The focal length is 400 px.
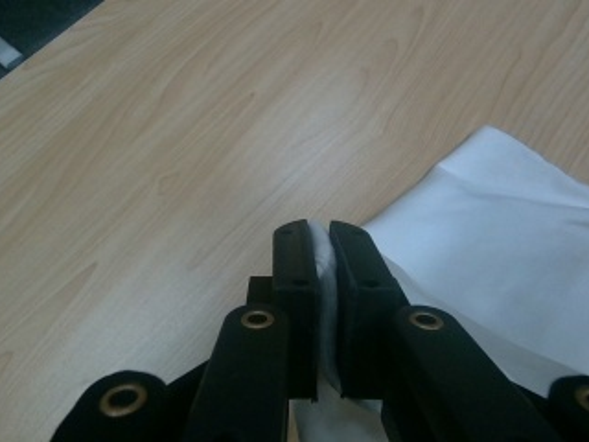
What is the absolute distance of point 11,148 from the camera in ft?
0.995

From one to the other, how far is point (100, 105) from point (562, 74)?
375 mm

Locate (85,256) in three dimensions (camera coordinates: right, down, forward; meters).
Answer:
(-0.142, 0.024, 0.265)

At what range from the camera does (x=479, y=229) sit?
0.265 meters

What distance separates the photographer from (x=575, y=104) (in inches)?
12.39

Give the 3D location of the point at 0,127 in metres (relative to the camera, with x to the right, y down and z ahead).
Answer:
(-0.238, -0.075, 0.312)

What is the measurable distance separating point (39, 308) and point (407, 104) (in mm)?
301

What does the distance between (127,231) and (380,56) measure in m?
0.246

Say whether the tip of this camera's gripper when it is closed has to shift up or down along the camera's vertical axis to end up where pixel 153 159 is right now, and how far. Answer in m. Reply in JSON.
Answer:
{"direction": "up", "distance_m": 0.054}

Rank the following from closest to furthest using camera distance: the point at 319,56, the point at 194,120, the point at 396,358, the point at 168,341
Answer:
the point at 396,358 < the point at 168,341 < the point at 194,120 < the point at 319,56

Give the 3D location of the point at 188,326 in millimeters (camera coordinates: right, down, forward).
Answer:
(-66, 66, 245)

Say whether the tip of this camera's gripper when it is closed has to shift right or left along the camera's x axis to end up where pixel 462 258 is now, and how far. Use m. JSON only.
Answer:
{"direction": "right", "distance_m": 0.102}

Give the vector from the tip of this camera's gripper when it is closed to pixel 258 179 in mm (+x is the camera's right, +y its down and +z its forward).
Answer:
(-31, -38, 175)

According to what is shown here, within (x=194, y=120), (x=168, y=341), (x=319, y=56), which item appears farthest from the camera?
(x=319, y=56)

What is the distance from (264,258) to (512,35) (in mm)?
287

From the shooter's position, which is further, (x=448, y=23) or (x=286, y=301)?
(x=448, y=23)

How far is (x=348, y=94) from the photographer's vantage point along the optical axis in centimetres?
32.1

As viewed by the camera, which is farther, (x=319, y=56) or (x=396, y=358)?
(x=319, y=56)

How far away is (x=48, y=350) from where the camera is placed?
0.239 metres

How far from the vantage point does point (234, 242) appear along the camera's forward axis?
269 millimetres

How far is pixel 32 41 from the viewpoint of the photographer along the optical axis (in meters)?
1.341

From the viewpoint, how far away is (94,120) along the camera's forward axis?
0.314 m

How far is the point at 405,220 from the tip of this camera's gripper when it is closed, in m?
0.168

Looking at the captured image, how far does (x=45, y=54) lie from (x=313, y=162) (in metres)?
0.265

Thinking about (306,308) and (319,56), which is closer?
(306,308)

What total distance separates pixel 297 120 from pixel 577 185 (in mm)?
201

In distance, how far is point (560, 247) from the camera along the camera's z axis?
0.855 ft
